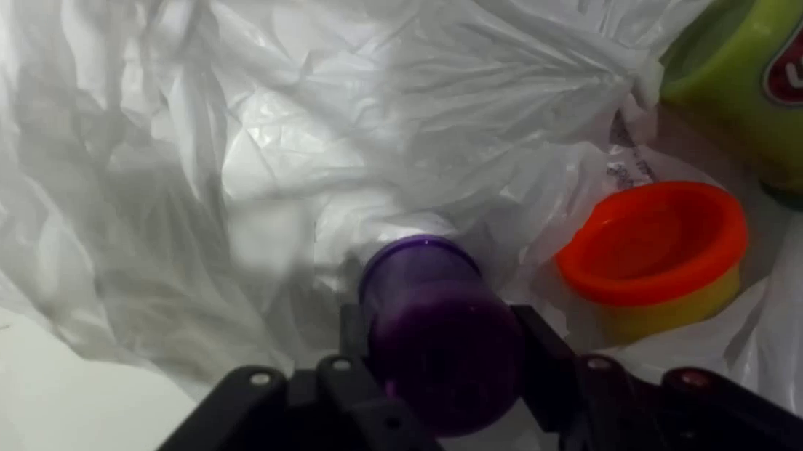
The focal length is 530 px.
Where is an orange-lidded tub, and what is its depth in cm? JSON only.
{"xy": [650, 258], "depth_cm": 16.9}
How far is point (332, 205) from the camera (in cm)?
18.5
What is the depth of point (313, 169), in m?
0.180
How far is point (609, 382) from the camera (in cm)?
11.8
